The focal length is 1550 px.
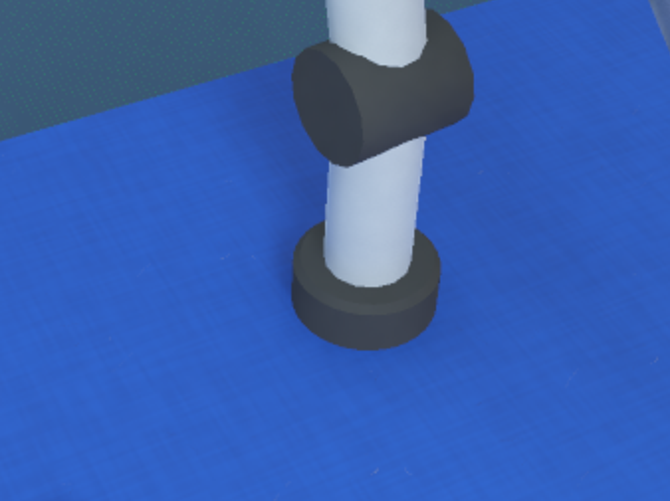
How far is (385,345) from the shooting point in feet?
2.745

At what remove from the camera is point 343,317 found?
0.823m

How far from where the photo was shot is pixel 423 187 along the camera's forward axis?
0.943 meters

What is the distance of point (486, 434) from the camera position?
80.5 cm

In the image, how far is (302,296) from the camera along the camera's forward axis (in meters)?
0.837

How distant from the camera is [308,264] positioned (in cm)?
83.9

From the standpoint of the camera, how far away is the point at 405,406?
0.815 m

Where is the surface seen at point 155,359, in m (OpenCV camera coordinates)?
(-0.096, 0.058, 0.830)

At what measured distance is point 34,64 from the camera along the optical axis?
2.092m

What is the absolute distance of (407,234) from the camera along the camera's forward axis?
2.675 ft
